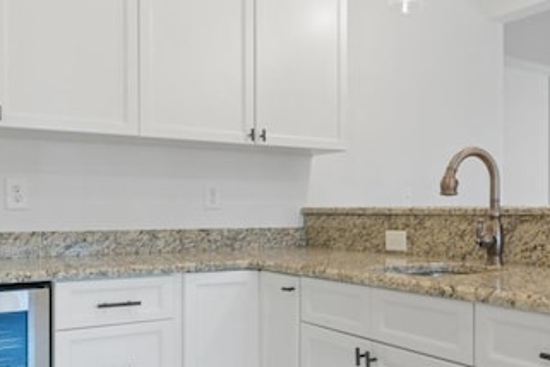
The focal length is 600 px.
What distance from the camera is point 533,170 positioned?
5.43m

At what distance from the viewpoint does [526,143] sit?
545cm

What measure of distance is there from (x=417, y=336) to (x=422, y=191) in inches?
81.1

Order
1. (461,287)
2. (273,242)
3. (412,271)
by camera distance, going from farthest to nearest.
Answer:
(273,242) > (412,271) > (461,287)

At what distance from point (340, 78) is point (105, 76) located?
102cm

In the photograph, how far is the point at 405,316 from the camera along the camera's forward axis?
1.51m

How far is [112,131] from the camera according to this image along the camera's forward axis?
7.52ft

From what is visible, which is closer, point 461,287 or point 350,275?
point 461,287

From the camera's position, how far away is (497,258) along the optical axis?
1.88m

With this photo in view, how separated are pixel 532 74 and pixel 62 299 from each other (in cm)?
506

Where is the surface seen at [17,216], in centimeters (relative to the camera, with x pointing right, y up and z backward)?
(-98, -14, -244)

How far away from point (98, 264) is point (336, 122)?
1.22 meters

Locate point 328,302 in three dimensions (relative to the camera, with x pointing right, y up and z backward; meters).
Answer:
(0.17, -0.37, -1.84)

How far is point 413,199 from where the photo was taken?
11.1ft

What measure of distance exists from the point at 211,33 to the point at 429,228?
1.16 metres

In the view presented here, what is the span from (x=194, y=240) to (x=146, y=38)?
2.96 feet

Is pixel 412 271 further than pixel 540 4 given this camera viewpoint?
No

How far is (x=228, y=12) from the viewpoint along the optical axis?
2515 millimetres

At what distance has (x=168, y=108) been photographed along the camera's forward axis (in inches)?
94.1

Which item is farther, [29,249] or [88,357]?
[29,249]

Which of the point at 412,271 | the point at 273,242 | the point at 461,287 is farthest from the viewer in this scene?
the point at 273,242

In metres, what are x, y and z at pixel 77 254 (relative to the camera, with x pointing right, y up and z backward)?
(-0.78, -0.29, -2.51)

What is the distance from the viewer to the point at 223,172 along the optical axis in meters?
2.87
